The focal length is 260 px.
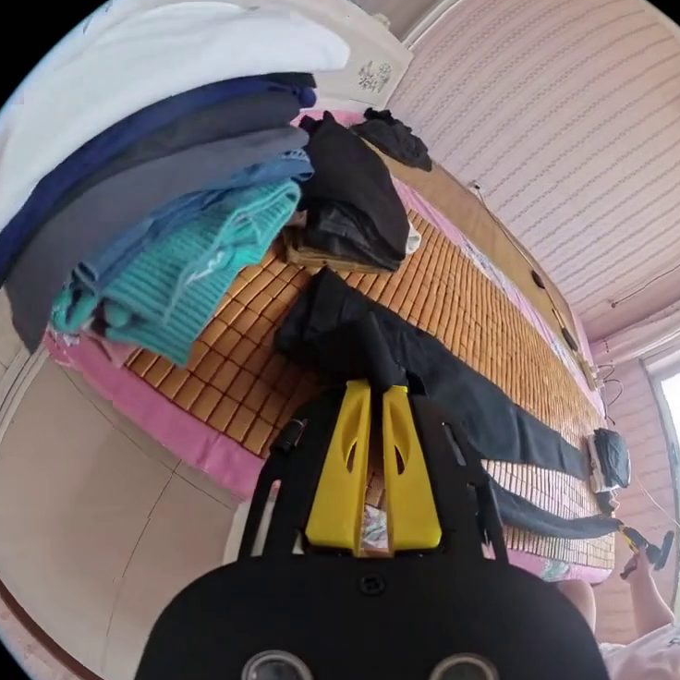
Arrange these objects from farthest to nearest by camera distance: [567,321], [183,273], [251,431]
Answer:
1. [567,321]
2. [251,431]
3. [183,273]

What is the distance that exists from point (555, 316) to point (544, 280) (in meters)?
0.389

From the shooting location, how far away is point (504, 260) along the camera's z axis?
3.512ft

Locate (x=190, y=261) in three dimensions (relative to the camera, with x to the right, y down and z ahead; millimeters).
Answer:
(-126, -68, 199)

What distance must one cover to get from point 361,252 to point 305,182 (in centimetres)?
15.4

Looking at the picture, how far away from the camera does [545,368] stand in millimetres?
742

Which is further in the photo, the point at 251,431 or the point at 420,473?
the point at 251,431

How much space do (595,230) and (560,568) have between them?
6.636ft

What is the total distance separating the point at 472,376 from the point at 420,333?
15.1 cm

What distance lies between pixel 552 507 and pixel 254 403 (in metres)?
0.748

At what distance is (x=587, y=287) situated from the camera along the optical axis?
141.7 cm

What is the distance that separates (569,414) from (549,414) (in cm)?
22.8

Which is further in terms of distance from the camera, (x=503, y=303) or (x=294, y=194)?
(x=503, y=303)

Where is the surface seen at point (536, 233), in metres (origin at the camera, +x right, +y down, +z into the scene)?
(1.340, -0.821, 1.437)

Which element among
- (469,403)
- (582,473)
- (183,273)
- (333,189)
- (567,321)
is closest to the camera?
(183,273)

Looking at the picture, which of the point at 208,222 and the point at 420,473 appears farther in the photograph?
the point at 208,222

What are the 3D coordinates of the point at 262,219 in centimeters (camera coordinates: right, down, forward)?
(-8.5, -13.1, 26.6)

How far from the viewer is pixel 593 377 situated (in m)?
0.986

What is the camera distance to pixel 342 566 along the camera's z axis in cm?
4.3

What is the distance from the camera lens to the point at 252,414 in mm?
289

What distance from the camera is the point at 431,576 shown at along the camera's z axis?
0.037 m

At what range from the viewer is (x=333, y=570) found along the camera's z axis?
1.65 inches

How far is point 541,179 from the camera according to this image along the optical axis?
1.200 meters
